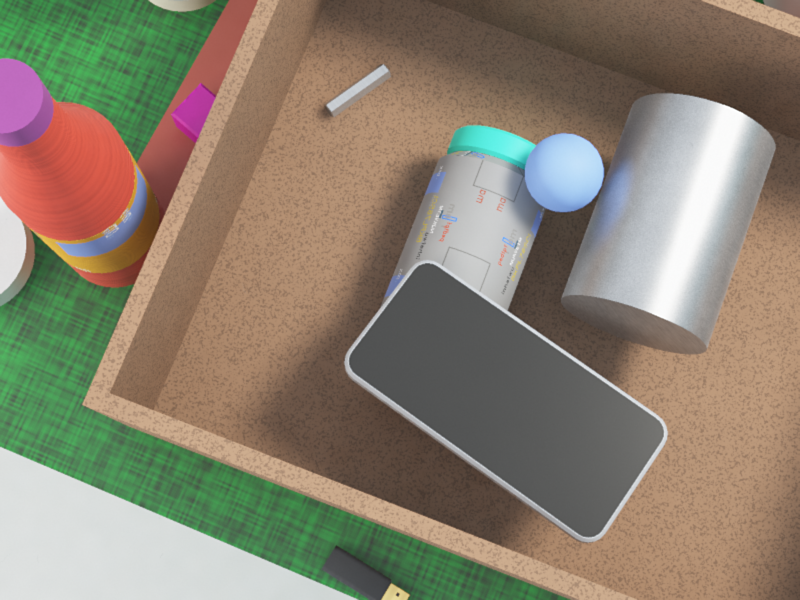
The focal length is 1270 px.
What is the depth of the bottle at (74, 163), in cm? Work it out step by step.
True span ≈ 5.9 cm
Edge pixels: (21, 220), (111, 124)
Apparent span = √((111 − 21)² + (220 − 124)²) = 132 px
Depth = focal length × true span ÷ apparent span = 1270 × 5.9 ÷ 132 = 56.8 cm
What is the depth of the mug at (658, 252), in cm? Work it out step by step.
True span ≈ 13.1 cm
Edge pixels: (628, 340), (710, 101)
Apparent span = √((710 − 628)² + (340 − 101)²) = 253 px
Depth = focal length × true span ÷ apparent span = 1270 × 13.1 ÷ 253 = 65.8 cm
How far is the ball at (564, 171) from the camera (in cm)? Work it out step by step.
True span ≈ 3.9 cm
Edge pixels: (564, 134), (564, 211)
Apparent span = 211 − 134 = 77 px
Depth = focal length × true span ÷ apparent span = 1270 × 3.9 ÷ 77 = 64.3 cm
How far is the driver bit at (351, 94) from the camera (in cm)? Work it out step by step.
True span ≈ 4.3 cm
Edge pixels: (327, 111), (387, 69)
Apparent span = √((387 − 327)² + (111 − 69)²) = 73 px
Depth = focal length × true span ÷ apparent span = 1270 × 4.3 ÷ 73 = 74.8 cm
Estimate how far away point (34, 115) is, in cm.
48.3
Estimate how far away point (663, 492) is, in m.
0.69
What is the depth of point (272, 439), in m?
0.69
